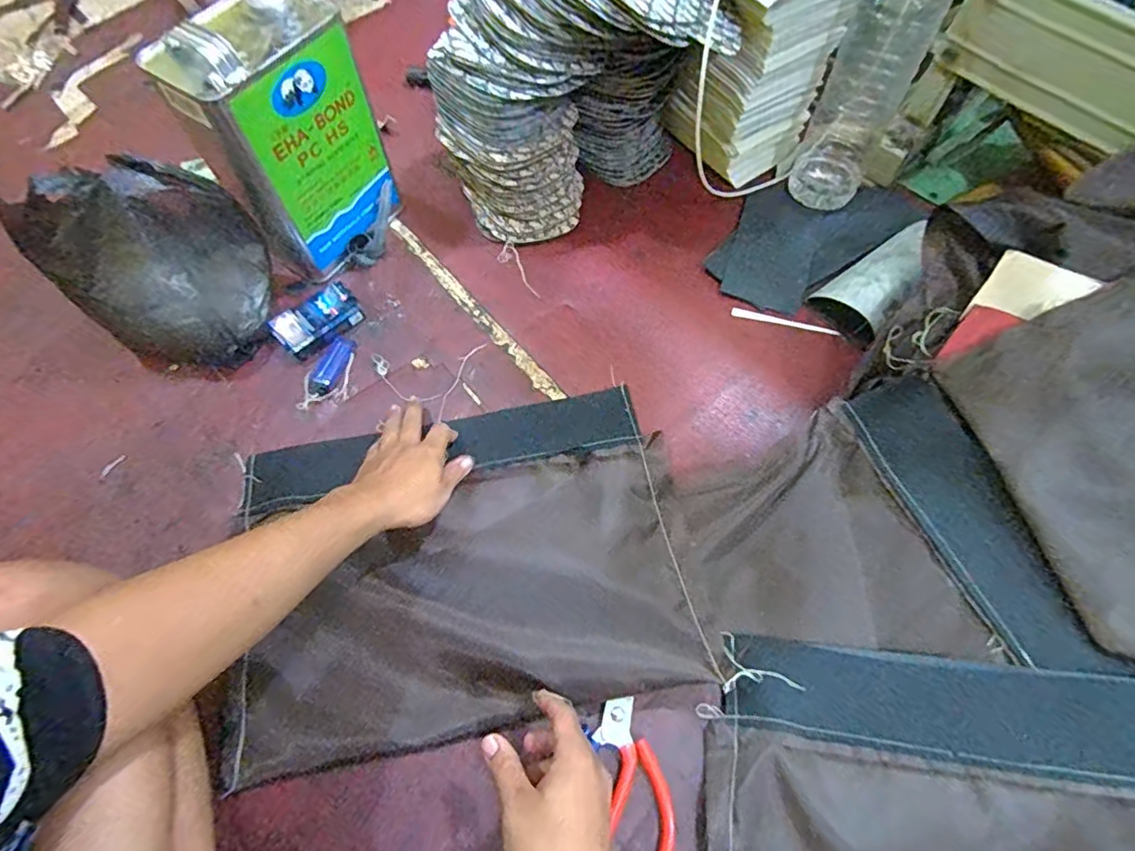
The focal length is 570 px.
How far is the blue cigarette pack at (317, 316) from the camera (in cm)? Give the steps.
Endpoints: (279, 344), (356, 297)
Physical size ≈ 10.3 cm
Size in pixels = √((356 − 279)² + (344 − 297)²) = 90 px
Depth = focal length × physical size ÷ size in pixels = 570 × 10.3 ÷ 90 = 65.2 cm
